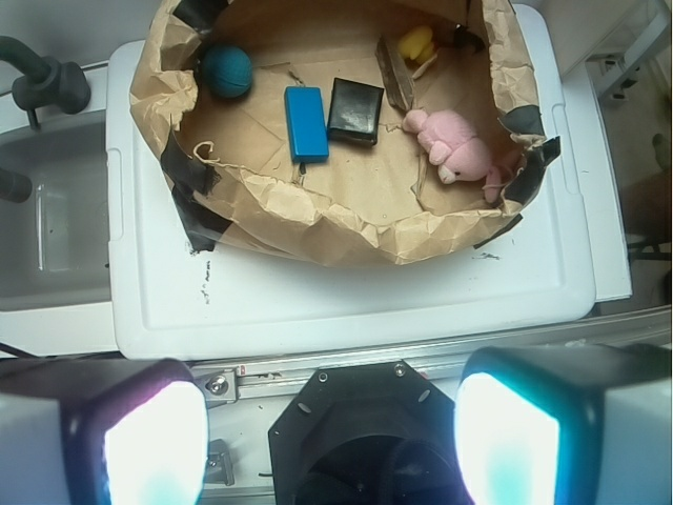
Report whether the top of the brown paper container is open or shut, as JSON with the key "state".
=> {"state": "open"}
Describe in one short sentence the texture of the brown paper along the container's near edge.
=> The brown paper is crumpled and creased, with a ragged edge.
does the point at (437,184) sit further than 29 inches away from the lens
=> No
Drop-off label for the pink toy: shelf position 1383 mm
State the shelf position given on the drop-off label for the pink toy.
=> 1383 mm
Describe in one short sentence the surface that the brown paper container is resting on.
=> It rests on a white plastic surface with rounded corners and a raised rim.
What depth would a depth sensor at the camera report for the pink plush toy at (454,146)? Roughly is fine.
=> 11 inches
